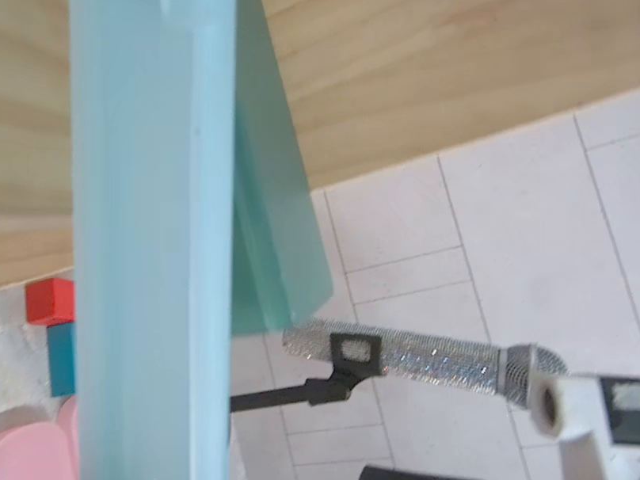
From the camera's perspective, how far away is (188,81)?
58 mm

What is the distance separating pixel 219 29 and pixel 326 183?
16.9 cm

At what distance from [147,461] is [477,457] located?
685 mm

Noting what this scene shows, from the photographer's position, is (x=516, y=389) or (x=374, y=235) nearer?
(x=516, y=389)

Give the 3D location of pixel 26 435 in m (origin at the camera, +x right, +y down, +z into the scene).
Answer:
(-0.199, 0.127, 0.328)

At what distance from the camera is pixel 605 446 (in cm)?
33.4

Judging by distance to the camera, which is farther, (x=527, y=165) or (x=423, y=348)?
(x=527, y=165)

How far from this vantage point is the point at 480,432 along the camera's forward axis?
68.8 centimetres

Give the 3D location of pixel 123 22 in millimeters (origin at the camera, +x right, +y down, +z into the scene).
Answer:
(-22, -23, 55)

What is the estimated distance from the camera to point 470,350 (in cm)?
52.5

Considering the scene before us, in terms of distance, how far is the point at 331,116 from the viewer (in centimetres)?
22.6

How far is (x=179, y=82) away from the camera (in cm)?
5.7

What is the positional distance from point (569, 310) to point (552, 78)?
19.86 inches

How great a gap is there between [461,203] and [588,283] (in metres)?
0.14

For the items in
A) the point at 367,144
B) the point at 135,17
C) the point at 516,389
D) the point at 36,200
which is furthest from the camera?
the point at 516,389

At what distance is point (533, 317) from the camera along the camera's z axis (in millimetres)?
675

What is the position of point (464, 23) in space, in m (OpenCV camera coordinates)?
(0.048, -0.074, 0.214)

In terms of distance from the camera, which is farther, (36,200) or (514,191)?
(514,191)

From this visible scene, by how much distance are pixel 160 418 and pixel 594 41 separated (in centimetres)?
19.7

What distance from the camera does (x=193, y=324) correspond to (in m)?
0.06

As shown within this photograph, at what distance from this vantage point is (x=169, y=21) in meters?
0.06

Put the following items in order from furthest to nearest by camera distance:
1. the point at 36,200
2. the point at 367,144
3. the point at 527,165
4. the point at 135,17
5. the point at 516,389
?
the point at 527,165, the point at 516,389, the point at 367,144, the point at 36,200, the point at 135,17

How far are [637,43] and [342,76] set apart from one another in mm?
91
